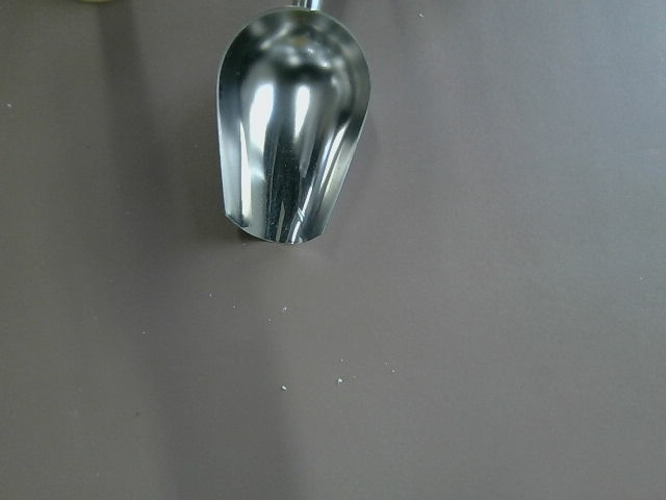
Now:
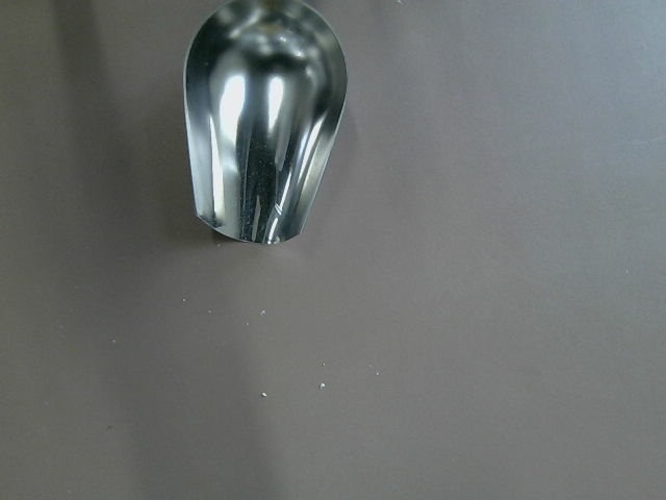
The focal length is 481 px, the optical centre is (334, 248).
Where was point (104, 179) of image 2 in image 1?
[140, 180]
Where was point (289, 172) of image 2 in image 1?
[313, 176]
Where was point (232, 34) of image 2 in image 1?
[263, 46]
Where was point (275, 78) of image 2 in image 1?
[302, 87]
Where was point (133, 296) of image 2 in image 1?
[163, 290]
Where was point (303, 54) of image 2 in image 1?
[329, 65]
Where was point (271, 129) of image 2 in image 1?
[296, 135]
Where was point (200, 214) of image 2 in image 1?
[228, 213]
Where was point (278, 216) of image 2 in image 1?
[301, 218]
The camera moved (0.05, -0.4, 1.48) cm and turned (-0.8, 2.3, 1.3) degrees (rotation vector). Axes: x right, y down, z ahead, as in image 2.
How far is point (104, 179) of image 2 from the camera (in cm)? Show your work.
Match in image 1: (140, 180)
Lens distortion: small
With the camera's turn undone = (140, 180) rotated by (0.8, -2.3, -1.3) degrees = (115, 177)
Disparity in x = 115 - 104 = 11 px
Pixels from centre = 115 - 334 = -219 px
Depth = (focal length * move right - pixels from centre * move ahead) / disparity = (481 * 0.05 - (-219) * 1.48) / 11 = (24.05 - (-324.12)) / 11 = 348.17 / 11 = 31.7 cm
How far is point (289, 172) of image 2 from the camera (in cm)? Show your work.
Match in image 1: (313, 176)
Lens distortion: small
With the camera's turn undone = (313, 176) rotated by (0.8, -2.3, -1.3) degrees = (292, 170)
Disparity in x = 292 - 289 = 3 px, too small to triangulate
Depth by eye ≈ 29.9 cm
